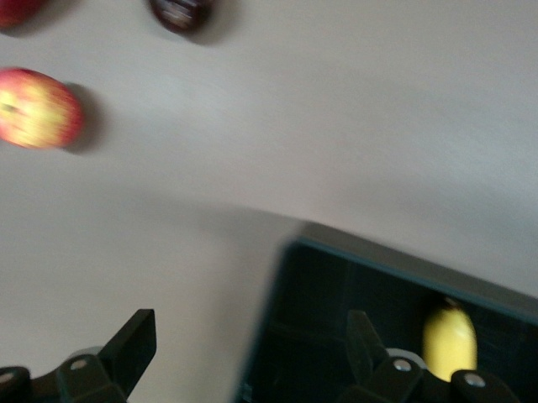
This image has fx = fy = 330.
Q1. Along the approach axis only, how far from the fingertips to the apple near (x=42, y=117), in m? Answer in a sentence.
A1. Depth-wise, along the approach, the apple near (x=42, y=117) lies in front of the fingers by 0.136 meters.

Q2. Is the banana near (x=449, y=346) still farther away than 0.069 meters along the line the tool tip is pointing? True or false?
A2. True.

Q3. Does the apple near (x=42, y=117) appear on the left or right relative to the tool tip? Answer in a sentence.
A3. Relative to the gripper, the apple near (x=42, y=117) is on the left.

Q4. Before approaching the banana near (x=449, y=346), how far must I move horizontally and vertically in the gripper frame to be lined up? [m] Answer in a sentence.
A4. The sideways and vertical offset from the gripper's axis to the banana near (x=449, y=346) is 0.166 meters right and 0.072 meters down.

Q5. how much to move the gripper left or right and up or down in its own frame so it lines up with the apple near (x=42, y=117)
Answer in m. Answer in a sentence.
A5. Aligning the claw with the apple near (x=42, y=117) in the tool frame takes 0.195 meters left and 0.130 meters up.

